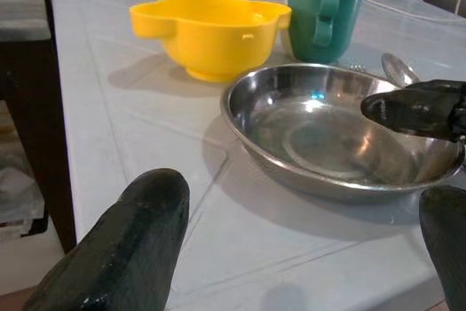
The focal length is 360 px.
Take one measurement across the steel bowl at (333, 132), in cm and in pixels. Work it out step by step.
Real span ~ 14.8 cm
Opposite edges: (221, 110), (463, 159)
Span in pixels = sqrt((463 - 221)**2 + (159 - 110)**2) = 247 px
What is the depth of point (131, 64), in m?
0.337
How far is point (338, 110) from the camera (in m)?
0.296
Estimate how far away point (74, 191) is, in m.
0.202
